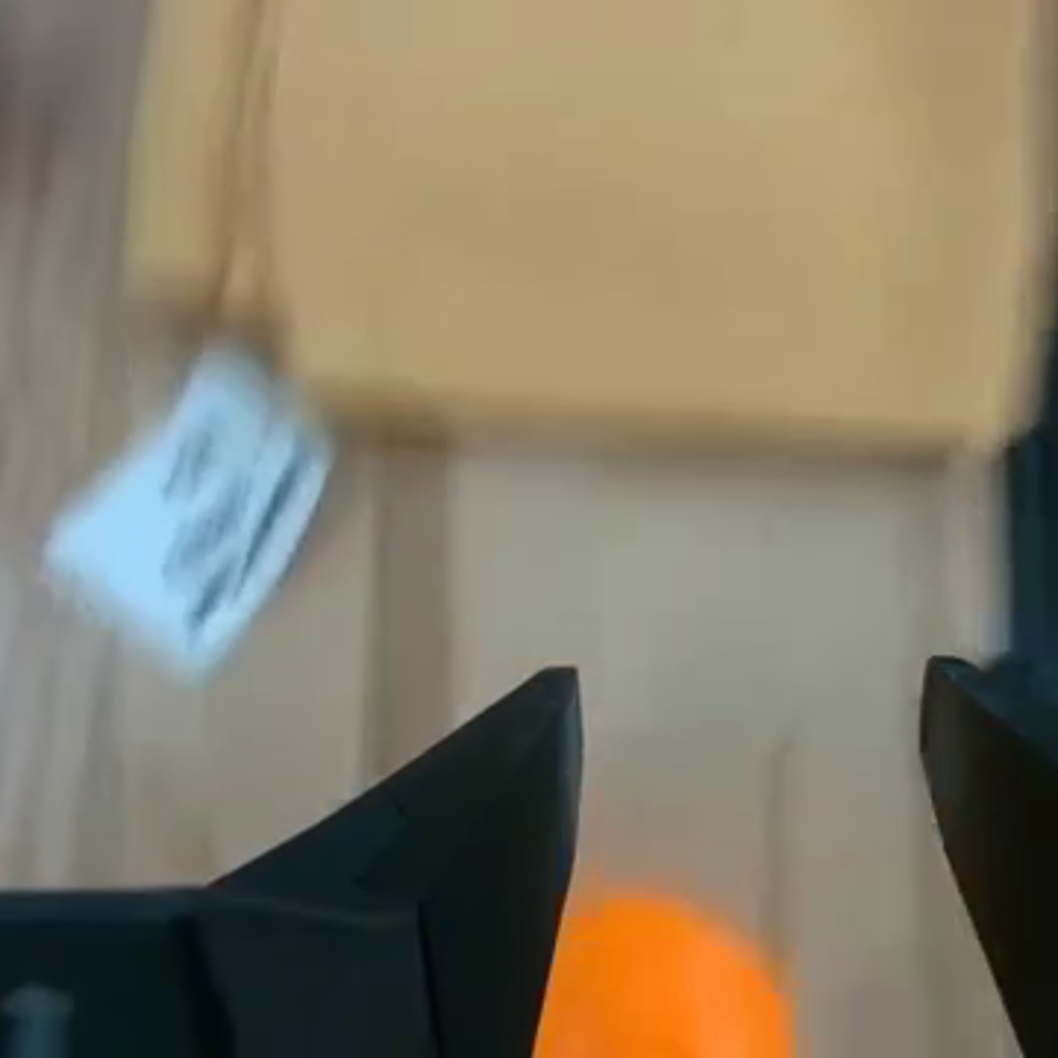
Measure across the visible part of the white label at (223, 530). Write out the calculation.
True size ≈ 3.6 cm
Opposite edges: (132, 450), (278, 578)
Size in pixels = sqrt((278 - 132)^2 + (578 - 450)^2) = 194 px
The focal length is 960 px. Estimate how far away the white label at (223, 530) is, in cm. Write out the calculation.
Distance from the camera = focal length * true size / size in pixels = 960 * 3.6 / 194 = 17.8 cm
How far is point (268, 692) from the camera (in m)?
0.18
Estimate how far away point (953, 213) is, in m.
0.22
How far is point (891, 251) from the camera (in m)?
0.21
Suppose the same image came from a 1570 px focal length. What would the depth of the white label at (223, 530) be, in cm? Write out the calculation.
Distance from the camera = focal length * true size / size in pixels = 1570 * 3.6 / 194 = 29.1 cm
